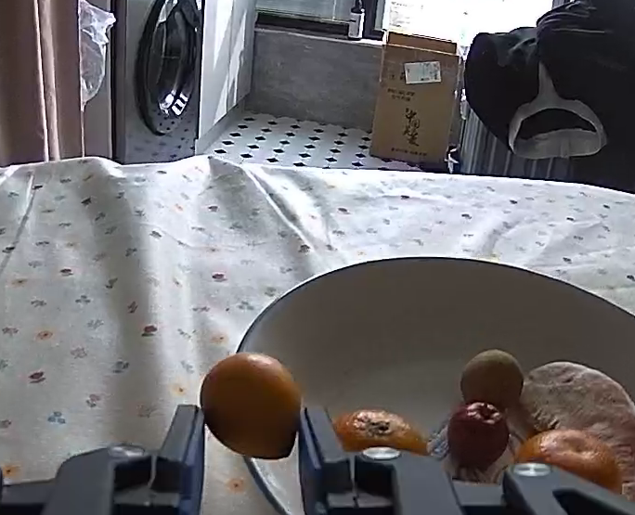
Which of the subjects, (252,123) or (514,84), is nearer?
(514,84)

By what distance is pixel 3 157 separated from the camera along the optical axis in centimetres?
113.5

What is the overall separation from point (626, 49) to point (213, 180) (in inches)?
37.93

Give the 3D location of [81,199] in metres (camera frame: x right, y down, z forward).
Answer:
(-0.154, -0.038, 0.433)

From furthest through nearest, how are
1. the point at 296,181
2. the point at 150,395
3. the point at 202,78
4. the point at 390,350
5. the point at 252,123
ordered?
the point at 252,123 → the point at 202,78 → the point at 296,181 → the point at 390,350 → the point at 150,395

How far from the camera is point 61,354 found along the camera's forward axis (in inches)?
11.63

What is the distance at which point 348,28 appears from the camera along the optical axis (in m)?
2.804

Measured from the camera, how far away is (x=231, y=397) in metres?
0.142

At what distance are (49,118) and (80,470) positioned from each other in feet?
4.087

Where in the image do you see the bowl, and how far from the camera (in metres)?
(449, 288), 0.330 metres

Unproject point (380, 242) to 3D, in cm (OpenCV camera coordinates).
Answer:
(3.9, -0.9, 43.3)

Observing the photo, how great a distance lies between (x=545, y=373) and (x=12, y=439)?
22.8 cm

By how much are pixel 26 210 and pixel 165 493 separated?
358 mm

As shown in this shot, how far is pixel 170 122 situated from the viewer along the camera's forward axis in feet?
6.515

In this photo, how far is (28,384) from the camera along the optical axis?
275 millimetres

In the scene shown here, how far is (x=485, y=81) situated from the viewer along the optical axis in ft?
4.010

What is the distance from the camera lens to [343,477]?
0.341 ft

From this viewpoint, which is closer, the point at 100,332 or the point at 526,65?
the point at 100,332
